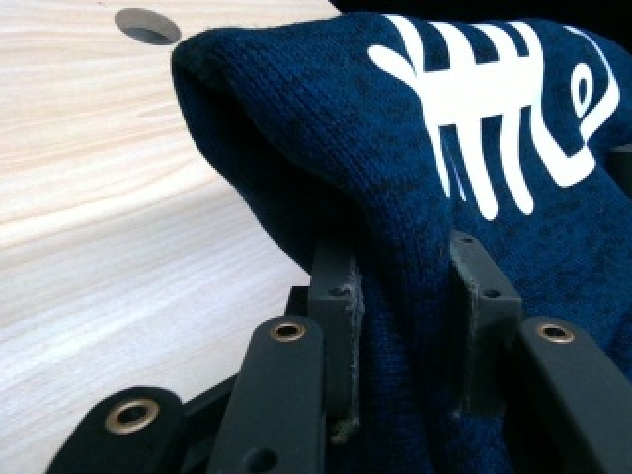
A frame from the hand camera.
Of the surface at (168, 24) and the sweater seen at (490, 178), the one nearer the lens is the sweater seen at (490, 178).
Of the two, the surface at (125, 374) and the surface at (232, 38), the one nearest the camera is the surface at (232, 38).
As the crow flies, the surface at (569, 326) to the sweater seen at (490, 178) is 2.6 inches.
